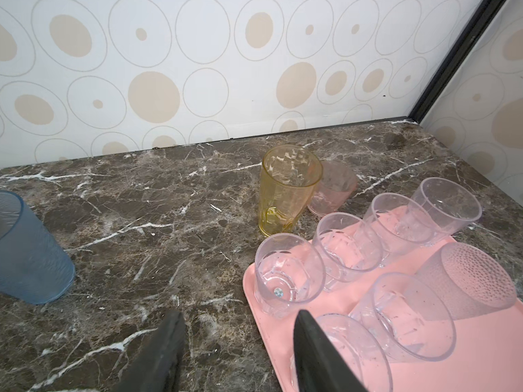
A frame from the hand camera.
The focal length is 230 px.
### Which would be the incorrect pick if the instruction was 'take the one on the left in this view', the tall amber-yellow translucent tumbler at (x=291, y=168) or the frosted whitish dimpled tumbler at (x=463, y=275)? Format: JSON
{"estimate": "the frosted whitish dimpled tumbler"}

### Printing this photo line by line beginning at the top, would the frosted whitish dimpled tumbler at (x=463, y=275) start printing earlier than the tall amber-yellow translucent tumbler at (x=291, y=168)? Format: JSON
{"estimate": "no"}

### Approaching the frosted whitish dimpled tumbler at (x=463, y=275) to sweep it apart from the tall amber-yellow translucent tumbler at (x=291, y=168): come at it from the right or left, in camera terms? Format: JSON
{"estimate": "left"}

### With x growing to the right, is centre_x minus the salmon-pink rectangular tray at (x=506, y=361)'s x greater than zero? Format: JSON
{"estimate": "no"}

